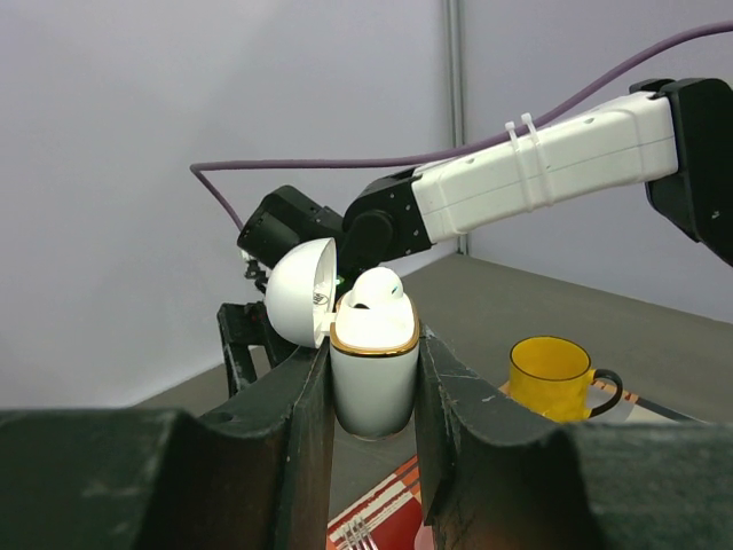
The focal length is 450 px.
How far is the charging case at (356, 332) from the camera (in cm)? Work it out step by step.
Real size ≈ 5.3 cm
Edges: (297, 247), (412, 411)
Apparent size = √((412 - 297)² + (411 - 247)²) = 200 px
Distance = focal length · real size / apparent size = 450 · 5.3 / 200 = 11.9 cm
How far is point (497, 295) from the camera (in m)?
0.859
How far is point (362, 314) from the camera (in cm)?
12.0
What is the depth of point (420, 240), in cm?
35.0
